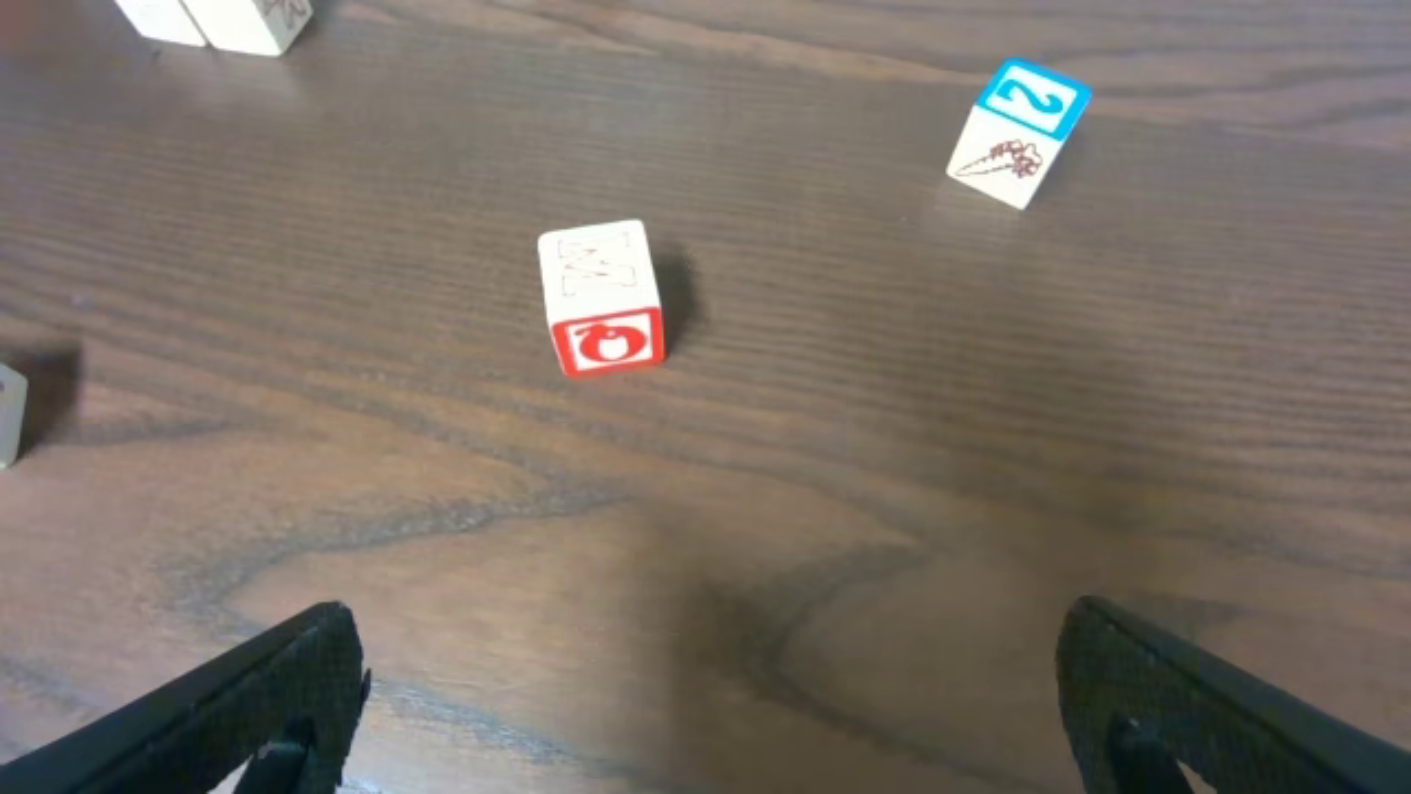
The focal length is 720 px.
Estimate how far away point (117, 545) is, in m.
0.188
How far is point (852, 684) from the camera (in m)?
0.172
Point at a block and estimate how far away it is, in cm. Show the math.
Pixel: (1030, 106)
Edge pixels: (973, 106), (1058, 154)
Apparent size = √((1058 − 973)² + (154 − 106)²) = 98 px
Physical size ≈ 3.0 cm
Distance from the camera = focal length × physical size / apparent size = 720 × 3.0 / 98 = 22.0 cm
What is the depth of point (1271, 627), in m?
0.178
